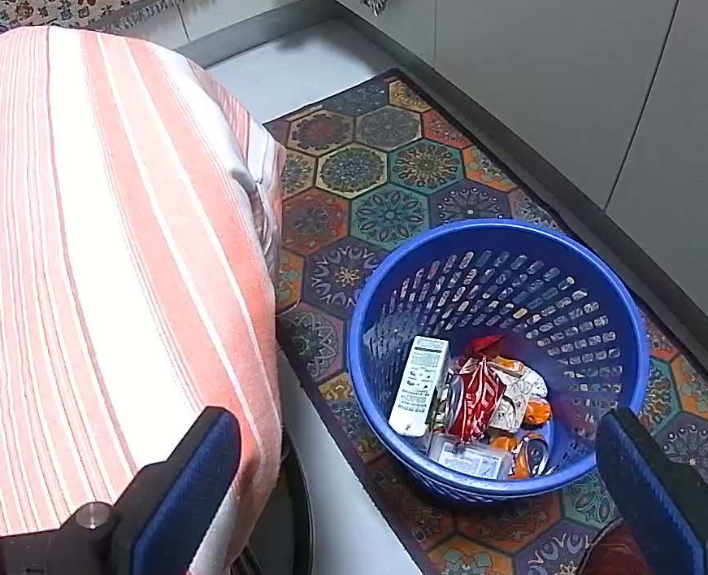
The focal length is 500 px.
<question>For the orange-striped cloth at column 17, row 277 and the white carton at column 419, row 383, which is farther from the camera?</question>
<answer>The white carton</answer>
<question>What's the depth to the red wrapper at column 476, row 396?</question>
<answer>19 inches</answer>
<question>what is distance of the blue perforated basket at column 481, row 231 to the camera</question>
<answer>18 inches</answer>
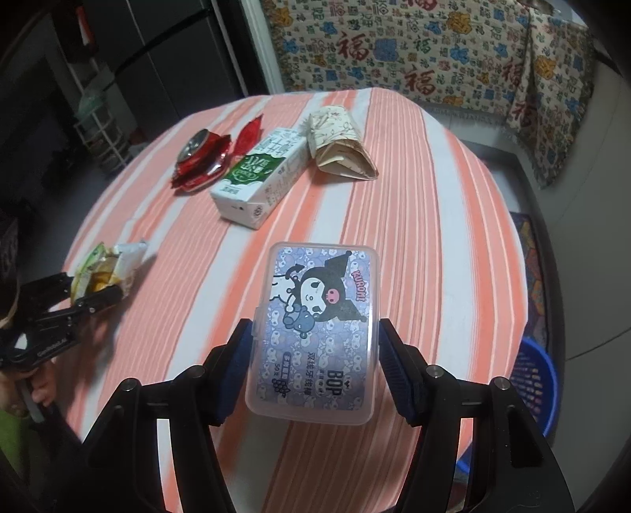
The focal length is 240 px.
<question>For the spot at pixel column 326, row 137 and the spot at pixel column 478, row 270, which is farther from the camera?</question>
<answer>The spot at pixel column 326, row 137</answer>
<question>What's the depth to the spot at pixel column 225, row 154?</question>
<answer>11 inches</answer>
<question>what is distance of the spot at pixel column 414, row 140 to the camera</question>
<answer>10 inches</answer>
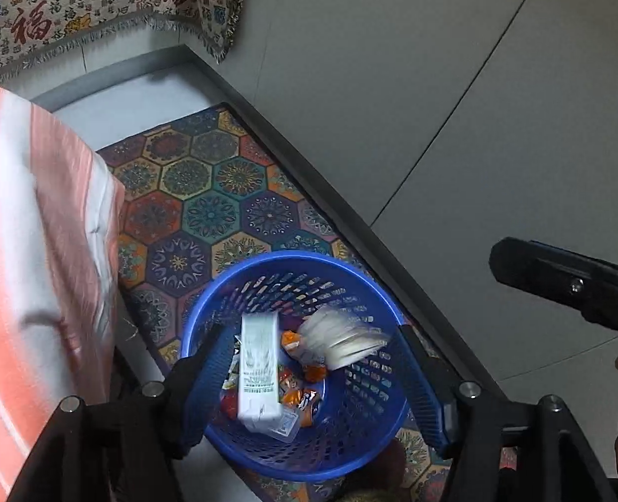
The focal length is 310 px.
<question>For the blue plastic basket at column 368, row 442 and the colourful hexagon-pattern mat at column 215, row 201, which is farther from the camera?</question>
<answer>The colourful hexagon-pattern mat</answer>
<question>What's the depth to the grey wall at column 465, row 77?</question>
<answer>12 inches</answer>
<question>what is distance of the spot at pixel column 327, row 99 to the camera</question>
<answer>20 inches</answer>
